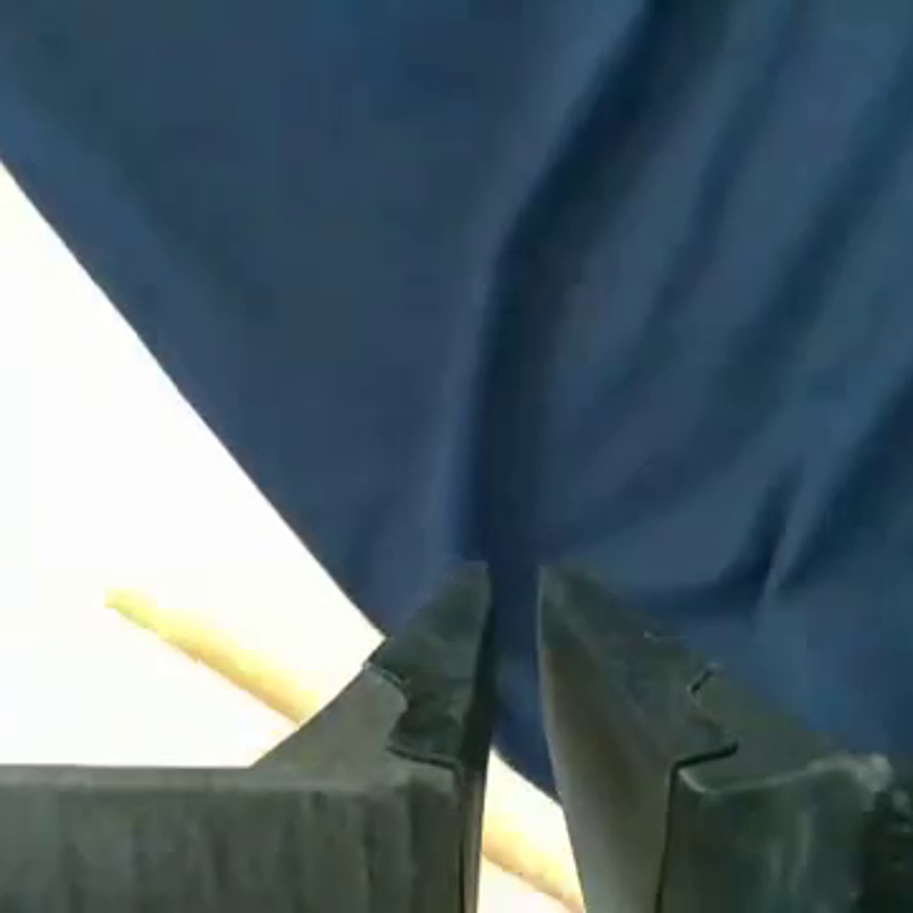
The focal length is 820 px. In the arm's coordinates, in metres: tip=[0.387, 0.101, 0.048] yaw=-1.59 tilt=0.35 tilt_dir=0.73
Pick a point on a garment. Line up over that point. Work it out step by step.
Garment: pixel (721, 300)
Going straight down, the gripper lands at: (570, 532)
Gap right in the picture ≈ 0.028 m
Gap up in the picture ≈ 0.046 m
Picture right, in the arm's axes = (cos(yaw), sin(yaw)) = (cos(-1.59), sin(-1.59)) = (-0.019, -1.000)
Picture up, in the arm's axes = (-sin(yaw), cos(yaw)) = (1.000, -0.019)
Move = gap right * picture right + gap up * picture up = 0.028 * (-0.019, -1.000) + 0.046 * (1.000, -0.019) = (0.045, -0.029) m
Goal = tip + move = (0.387, 0.101) + (0.045, -0.029) = (0.432, 0.072) m
Length of the move = sqrt(0.045^2 + (-0.029)^2) = 0.054 m
Already lined up (within 0.02 m)? 0.054 >= 0.02, so no
